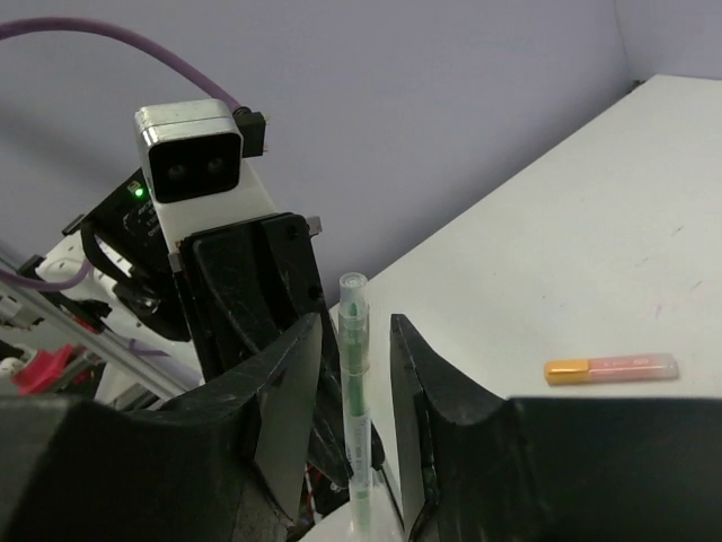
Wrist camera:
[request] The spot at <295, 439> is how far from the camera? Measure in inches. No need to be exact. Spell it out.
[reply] four inches
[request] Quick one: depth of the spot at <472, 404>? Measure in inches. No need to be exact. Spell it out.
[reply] three inches
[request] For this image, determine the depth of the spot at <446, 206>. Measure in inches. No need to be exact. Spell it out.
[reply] thirty-two inches
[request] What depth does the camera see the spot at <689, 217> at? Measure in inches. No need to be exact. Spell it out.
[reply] twenty inches
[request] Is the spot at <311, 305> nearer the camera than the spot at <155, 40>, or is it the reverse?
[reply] the spot at <311, 305>
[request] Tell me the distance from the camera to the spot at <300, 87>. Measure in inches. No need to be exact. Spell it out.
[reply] twenty-six inches
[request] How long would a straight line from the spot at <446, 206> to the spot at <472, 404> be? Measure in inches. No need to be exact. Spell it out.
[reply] thirty inches
